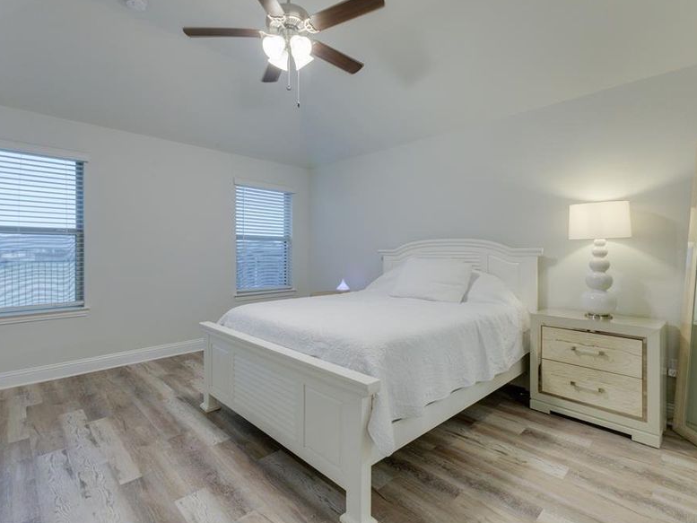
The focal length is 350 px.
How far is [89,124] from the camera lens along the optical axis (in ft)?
10.5

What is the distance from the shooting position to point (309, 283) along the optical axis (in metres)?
5.13

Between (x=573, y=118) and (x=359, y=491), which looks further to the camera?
(x=573, y=118)

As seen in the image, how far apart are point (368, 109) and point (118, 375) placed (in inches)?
137

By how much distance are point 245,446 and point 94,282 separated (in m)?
2.35

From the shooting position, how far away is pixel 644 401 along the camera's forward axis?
2.18 meters

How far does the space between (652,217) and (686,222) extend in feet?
0.58

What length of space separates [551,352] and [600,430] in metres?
0.53

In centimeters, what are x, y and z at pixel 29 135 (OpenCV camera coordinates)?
(-274, -108, 291)

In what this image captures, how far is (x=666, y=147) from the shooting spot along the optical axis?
2.47 meters

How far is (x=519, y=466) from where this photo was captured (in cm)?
190

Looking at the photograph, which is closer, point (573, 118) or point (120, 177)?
point (573, 118)

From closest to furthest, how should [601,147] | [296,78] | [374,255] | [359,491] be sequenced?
[359,491] < [601,147] < [296,78] < [374,255]

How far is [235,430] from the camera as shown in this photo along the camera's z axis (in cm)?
223

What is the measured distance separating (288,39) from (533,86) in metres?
2.04

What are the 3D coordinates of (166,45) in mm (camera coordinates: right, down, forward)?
(-1440, -1707, 2709)

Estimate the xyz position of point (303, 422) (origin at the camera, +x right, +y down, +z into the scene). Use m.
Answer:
(-0.22, 0.79, 1.73)

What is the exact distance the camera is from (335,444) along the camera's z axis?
5.18 ft

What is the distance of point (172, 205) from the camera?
3.75 metres

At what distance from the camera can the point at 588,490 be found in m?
1.73

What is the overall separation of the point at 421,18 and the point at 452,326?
2104 millimetres

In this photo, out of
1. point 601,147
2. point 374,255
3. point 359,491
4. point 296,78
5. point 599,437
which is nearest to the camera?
point 359,491

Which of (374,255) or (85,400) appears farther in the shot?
(374,255)
